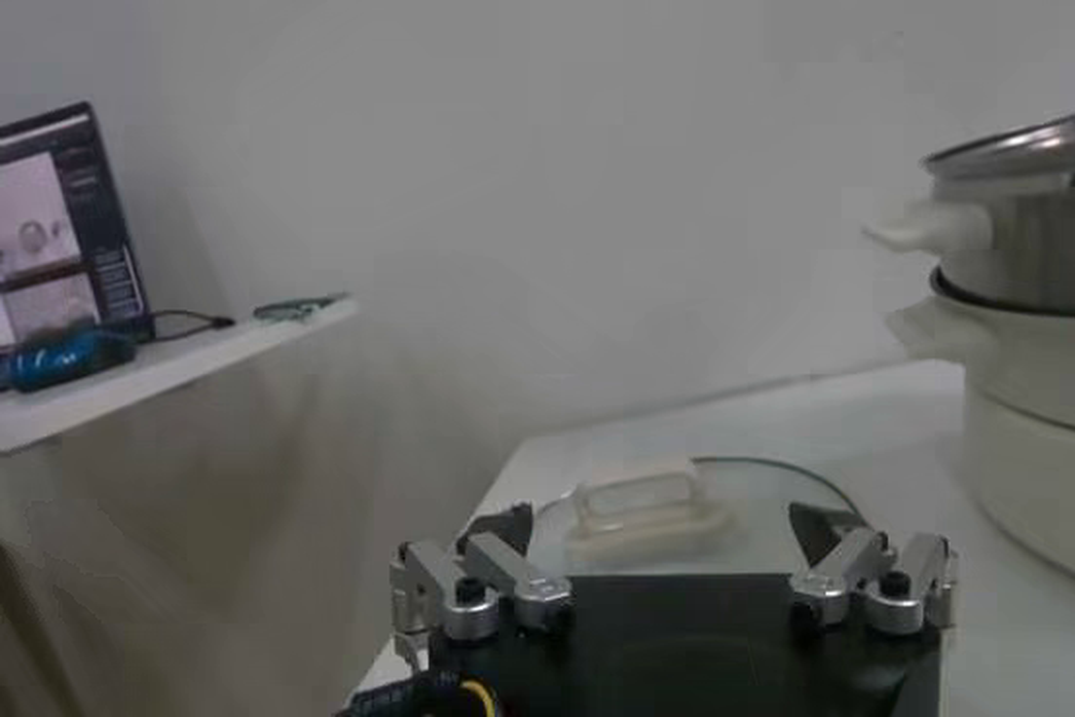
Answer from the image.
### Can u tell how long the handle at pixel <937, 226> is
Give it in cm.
Somewhere around 6.7 cm.

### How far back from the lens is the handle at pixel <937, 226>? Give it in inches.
I'd say 12.3 in.

